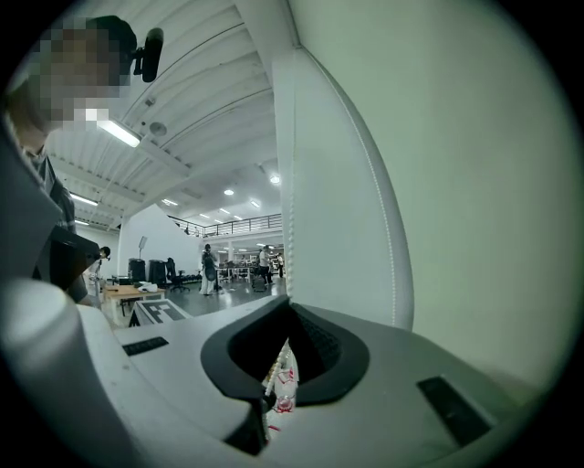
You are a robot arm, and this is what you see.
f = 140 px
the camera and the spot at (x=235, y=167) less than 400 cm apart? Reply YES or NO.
YES
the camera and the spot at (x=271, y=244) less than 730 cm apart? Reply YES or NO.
YES
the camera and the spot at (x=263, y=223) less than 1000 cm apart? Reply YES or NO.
YES
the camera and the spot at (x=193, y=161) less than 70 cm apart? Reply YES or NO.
NO
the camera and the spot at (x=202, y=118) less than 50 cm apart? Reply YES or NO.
NO
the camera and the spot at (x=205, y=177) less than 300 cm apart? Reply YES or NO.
YES
